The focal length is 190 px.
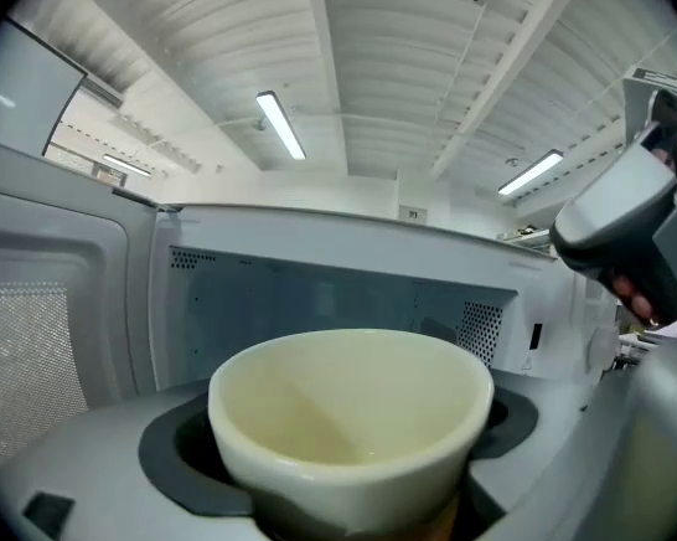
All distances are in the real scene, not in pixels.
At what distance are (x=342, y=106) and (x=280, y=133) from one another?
0.810 m

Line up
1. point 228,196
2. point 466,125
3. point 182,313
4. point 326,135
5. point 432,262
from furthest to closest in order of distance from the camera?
point 228,196 → point 326,135 → point 466,125 → point 182,313 → point 432,262

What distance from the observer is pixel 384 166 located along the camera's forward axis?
3.089 metres

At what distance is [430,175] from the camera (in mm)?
2863

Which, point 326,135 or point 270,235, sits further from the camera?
point 326,135

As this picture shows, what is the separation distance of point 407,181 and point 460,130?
4.087ft

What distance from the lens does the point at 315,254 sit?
121 millimetres

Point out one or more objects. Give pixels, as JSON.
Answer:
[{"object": "cup", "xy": [352, 413]}]

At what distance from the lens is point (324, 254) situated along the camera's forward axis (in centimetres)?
12.1

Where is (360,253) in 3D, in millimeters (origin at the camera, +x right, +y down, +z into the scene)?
(14, -11, 119)

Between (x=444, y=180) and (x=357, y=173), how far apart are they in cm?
156.9

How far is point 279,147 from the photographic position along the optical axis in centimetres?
282.2

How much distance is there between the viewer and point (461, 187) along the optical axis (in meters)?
2.912

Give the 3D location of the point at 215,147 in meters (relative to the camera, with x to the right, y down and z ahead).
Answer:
(-2.261, -2.234, 2.743)

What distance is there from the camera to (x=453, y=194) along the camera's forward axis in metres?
2.906

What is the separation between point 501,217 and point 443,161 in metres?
1.789

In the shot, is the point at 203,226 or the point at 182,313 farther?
the point at 182,313

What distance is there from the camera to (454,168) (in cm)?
259.8
